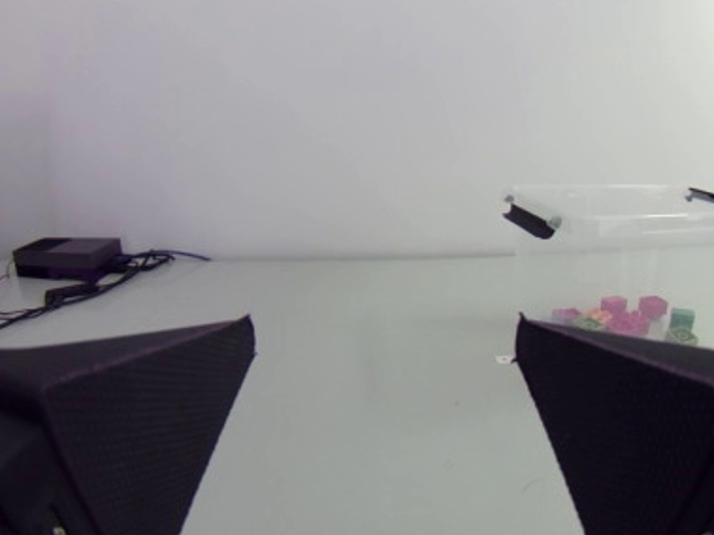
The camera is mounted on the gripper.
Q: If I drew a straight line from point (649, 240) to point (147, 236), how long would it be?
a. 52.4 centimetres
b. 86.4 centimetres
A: b
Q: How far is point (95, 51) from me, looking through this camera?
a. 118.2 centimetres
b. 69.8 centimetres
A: b
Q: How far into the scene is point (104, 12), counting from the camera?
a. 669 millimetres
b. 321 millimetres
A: a
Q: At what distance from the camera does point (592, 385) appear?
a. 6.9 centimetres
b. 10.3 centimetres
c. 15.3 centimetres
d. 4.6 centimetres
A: a
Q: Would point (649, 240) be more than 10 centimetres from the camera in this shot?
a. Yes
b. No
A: a
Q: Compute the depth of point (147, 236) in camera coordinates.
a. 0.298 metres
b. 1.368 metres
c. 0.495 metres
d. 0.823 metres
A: d
